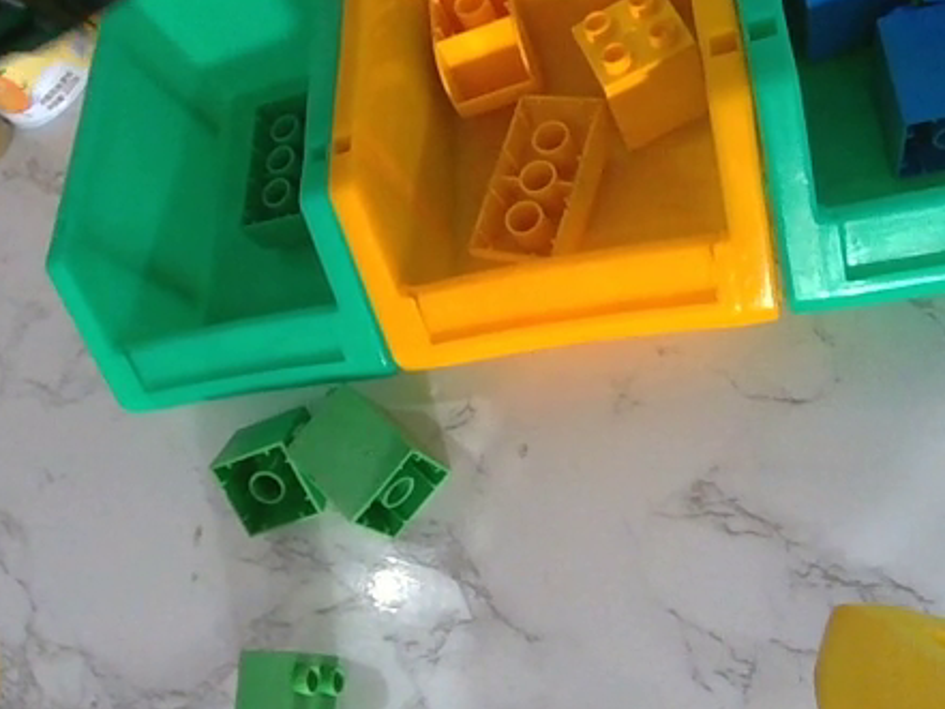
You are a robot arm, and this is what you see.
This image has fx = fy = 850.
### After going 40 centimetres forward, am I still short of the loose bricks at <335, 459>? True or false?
False.

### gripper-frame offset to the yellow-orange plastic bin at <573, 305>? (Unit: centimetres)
Right: 4.9 centimetres / down: 2.9 centimetres / forward: 16.3 centimetres.

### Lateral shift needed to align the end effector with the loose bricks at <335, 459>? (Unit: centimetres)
Left: 2.4 centimetres.

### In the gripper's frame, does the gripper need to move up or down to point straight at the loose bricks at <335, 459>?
Down.

